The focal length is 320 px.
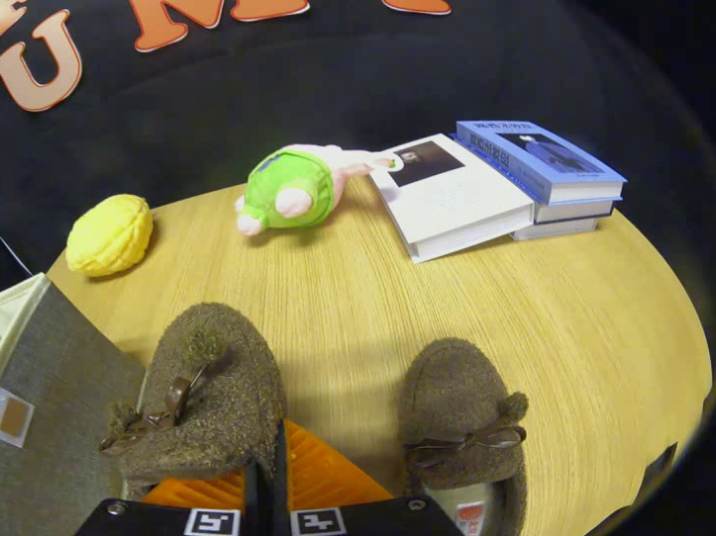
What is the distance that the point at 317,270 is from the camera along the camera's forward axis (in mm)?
381

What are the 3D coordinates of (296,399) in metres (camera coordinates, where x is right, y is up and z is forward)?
(-0.047, -0.128, 0.253)

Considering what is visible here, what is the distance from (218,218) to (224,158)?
0.681ft

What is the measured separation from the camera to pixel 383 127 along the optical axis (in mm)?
622

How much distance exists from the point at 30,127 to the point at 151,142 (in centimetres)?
37.7

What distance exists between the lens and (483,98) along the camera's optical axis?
0.583 m

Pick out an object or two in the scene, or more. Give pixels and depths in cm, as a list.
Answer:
- wooden table [546, 315]: 29.3 cm
- grey fabric storage box [41, 415]: 11.3 cm
- yellow toy [110, 234]: 37.9 cm

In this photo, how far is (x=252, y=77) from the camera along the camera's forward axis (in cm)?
50.8

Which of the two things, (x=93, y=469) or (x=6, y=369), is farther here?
(x=93, y=469)

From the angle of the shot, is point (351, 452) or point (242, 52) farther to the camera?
point (242, 52)

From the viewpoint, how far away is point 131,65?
0.418 m

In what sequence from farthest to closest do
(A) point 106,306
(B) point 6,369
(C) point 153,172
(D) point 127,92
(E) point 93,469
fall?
1. (C) point 153,172
2. (D) point 127,92
3. (A) point 106,306
4. (E) point 93,469
5. (B) point 6,369

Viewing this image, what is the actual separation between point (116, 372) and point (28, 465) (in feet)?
0.489

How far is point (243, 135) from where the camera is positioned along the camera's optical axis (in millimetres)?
592

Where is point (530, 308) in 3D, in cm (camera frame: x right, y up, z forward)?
(18.4, -4.2, 30.4)

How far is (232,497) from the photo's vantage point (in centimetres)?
6.8

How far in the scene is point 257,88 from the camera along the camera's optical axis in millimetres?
527

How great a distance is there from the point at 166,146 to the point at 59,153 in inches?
12.18
